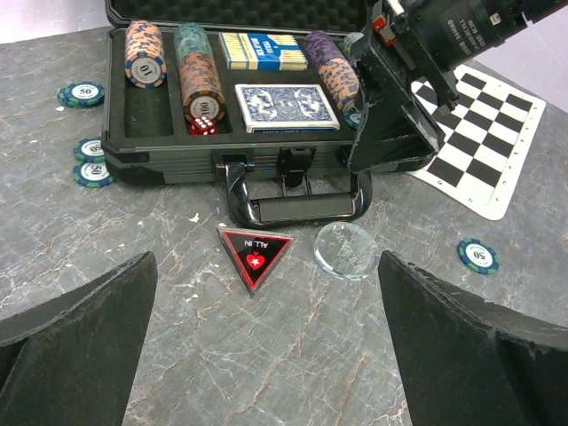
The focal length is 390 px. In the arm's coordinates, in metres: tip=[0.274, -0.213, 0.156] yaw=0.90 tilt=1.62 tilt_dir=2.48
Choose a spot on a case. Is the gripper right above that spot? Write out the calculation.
Case: at (155, 155)
Spot straight below the gripper: (238, 388)
Offset right in the image ≈ -0.082 m
Offset up in the image ≈ 0.162 m
Image right, in the arm's axes = (cos(yaw), sin(yaw)) = (cos(0.90), sin(0.90)) = (0.622, 0.783)
Image up, in the arm's axes = (-sin(yaw), cos(yaw)) = (-0.783, 0.622)
Move = offset right · image right + offset up · image up = -0.082 · (0.622, 0.783) + 0.162 · (-0.783, 0.622) = (-0.178, 0.037) m
New position = tip + move = (0.274, -0.213) + (-0.178, 0.037) = (0.096, -0.176) m
Length of the move = √((-0.178)² + 0.037²) = 0.182 m
Lined up (within 0.02 m)? 0.182 ≥ 0.02, so no
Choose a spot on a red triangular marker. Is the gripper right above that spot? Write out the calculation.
Red triangular marker: at (255, 248)
Spot straight below the gripper: (238, 388)
Offset right in the image ≈ 0.007 m
Offset up in the image ≈ 0.108 m
Image right, in the arm's axes = (cos(yaw), sin(yaw)) = (cos(0.90), sin(0.90)) = (0.622, 0.783)
Image up, in the arm's axes = (-sin(yaw), cos(yaw)) = (-0.783, 0.622)
Move = offset right · image right + offset up · image up = 0.007 · (0.622, 0.783) + 0.108 · (-0.783, 0.622) = (-0.080, 0.073) m
New position = tip + move = (0.274, -0.213) + (-0.080, 0.073) = (0.194, -0.140) m
Length of the move = √((-0.080)² + 0.073²) = 0.108 m
Lined up (within 0.02 m)? 0.108 ≥ 0.02, so no
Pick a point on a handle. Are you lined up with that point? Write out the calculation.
Handle: at (265, 213)
Spot straight below the gripper: (238, 388)
Offset right in the image ≈ 0.014 m
Offset up in the image ≈ 0.138 m
Image right, in the arm's axes = (cos(yaw), sin(yaw)) = (cos(0.90), sin(0.90)) = (0.622, 0.783)
Image up, in the arm's axes = (-sin(yaw), cos(yaw)) = (-0.783, 0.622)
Move = offset right · image right + offset up · image up = 0.014 · (0.622, 0.783) + 0.138 · (-0.783, 0.622) = (-0.099, 0.097) m
New position = tip + move = (0.274, -0.213) + (-0.099, 0.097) = (0.175, -0.116) m
Length of the move = √((-0.099)² + 0.097²) = 0.139 m
Lined up (within 0.02 m)? 0.139 ≥ 0.02, so no
